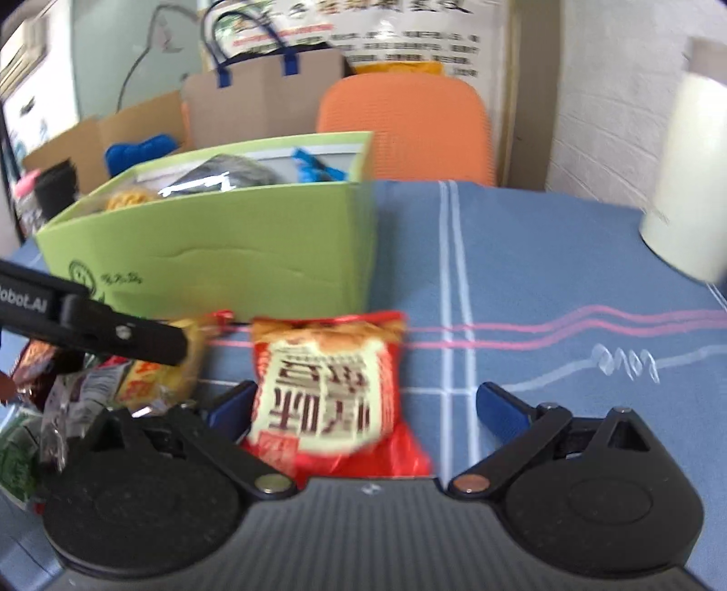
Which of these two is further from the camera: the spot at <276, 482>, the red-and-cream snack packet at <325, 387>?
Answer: The farther one is the red-and-cream snack packet at <325, 387>.
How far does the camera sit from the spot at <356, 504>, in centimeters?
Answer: That's 5.1 centimeters.
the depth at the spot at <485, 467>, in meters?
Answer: Its depth is about 0.062 meters.
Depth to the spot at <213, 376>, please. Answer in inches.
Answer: Close to 7.2 inches.
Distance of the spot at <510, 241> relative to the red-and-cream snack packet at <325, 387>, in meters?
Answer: I get 0.243 meters.
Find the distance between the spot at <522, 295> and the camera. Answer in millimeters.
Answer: Its depth is about 233 millimeters.
